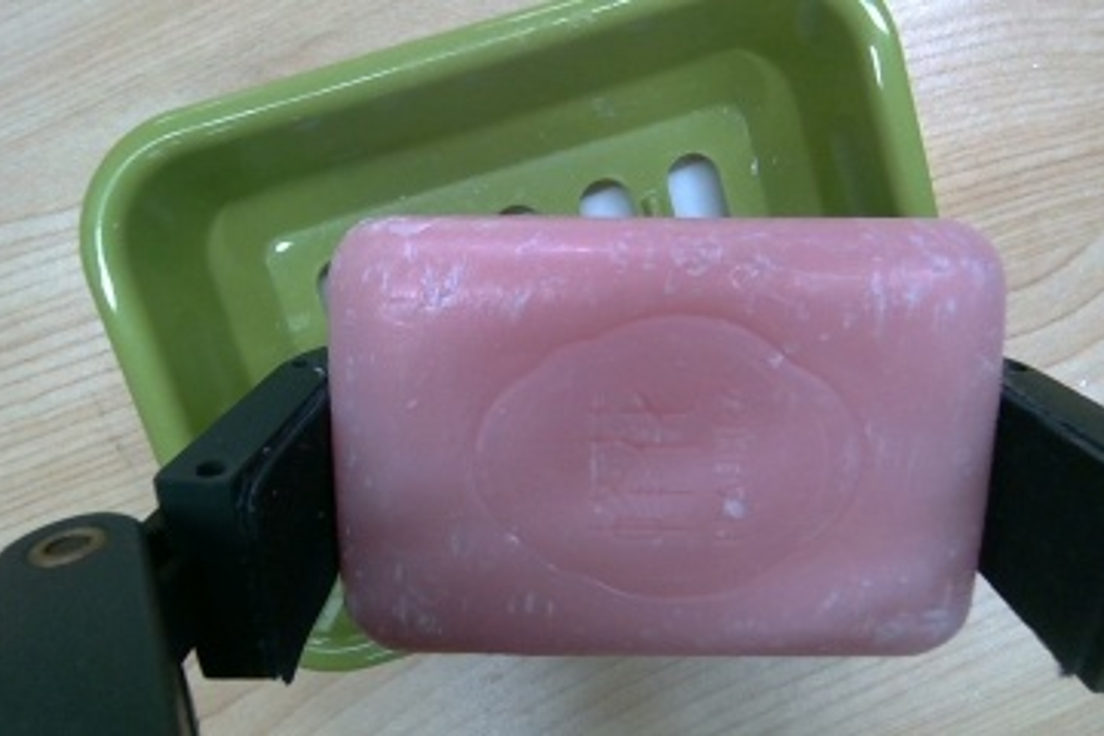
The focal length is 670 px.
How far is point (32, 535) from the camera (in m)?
0.061
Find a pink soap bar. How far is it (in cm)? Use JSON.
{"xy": [663, 406], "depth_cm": 6.7}
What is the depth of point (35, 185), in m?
0.132
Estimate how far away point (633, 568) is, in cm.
7.0
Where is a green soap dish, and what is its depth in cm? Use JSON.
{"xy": [578, 93], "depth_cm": 11.6}
